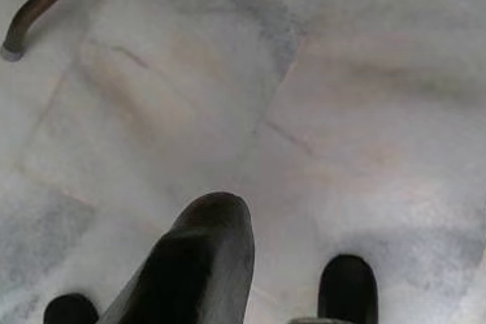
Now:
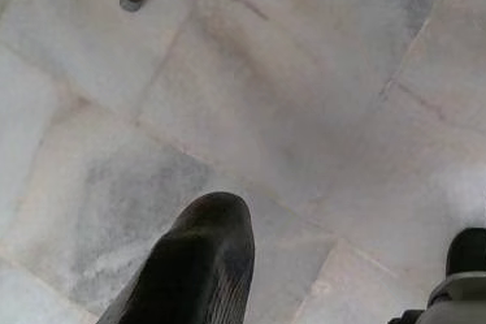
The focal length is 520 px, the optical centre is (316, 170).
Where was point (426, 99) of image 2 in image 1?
[295, 136]
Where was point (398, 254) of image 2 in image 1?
[276, 279]
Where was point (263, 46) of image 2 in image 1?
[143, 92]
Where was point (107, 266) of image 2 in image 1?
out of view
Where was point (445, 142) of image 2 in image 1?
[313, 174]
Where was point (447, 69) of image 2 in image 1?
[312, 109]
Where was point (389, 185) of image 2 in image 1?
[265, 216]
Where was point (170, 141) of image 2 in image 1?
[55, 185]
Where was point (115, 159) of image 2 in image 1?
out of view
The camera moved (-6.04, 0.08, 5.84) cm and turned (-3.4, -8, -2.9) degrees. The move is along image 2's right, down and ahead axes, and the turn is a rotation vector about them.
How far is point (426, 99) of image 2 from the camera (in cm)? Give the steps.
Match in image 1: (295, 136)
Lens distortion: small
Without the rotation = (295, 136) rotated by (3.4, 8, 2.9) degrees = (370, 105)
Disparity in x = 370 − 426 = -56 px
Pixels from centre = 370 − 316 = 54 px
Depth = (focal length × move right − pixels from centre × move ahead) / disparity = (520 × (-6.04) − 54 × 5.84) / (-56) = (-3140.8 − 315.36) / (-56) = -3456.16 / (-56) = 61.7 cm
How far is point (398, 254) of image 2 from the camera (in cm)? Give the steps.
Match in image 1: (276, 279)
Lens distortion: small
Without the rotation = (276, 279) rotated by (3.4, 8, 2.9) degrees = (344, 247)
Disparity in x = 344 − 398 = -54 px
Pixels from centre = 344 − 316 = 28 px
Depth = (focal length × move right − pixels from centre × move ahead) / disparity = (520 × (-6.04) − 28 × 5.84) / (-54) = (-3140.8 − 163.52) / (-54) = -3304.32 / (-54) = 61.2 cm
